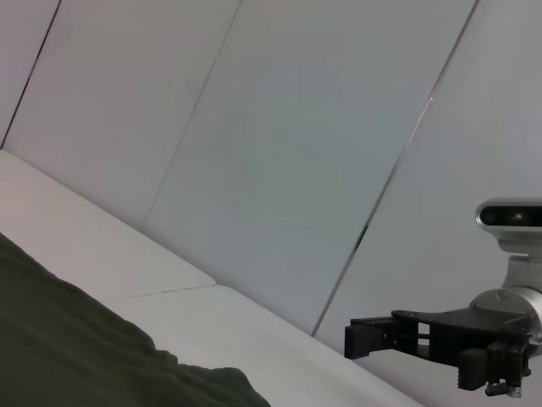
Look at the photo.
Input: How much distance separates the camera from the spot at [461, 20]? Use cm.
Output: Maybe 77.7 cm.
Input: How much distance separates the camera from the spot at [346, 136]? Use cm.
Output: Maybe 83.2 cm.
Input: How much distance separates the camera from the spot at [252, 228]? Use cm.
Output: Maybe 88.5 cm.
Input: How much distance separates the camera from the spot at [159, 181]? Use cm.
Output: Maybe 95.6 cm.
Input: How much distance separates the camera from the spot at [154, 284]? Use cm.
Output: Maybe 73.0 cm.
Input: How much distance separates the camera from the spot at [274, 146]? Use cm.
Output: Maybe 87.6 cm.
